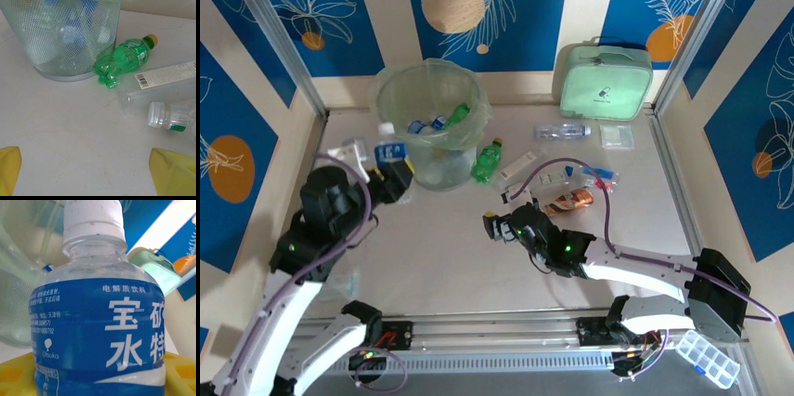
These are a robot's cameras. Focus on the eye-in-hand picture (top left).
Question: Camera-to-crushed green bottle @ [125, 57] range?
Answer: About 11.8 inches

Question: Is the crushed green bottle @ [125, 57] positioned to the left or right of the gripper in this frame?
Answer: Right

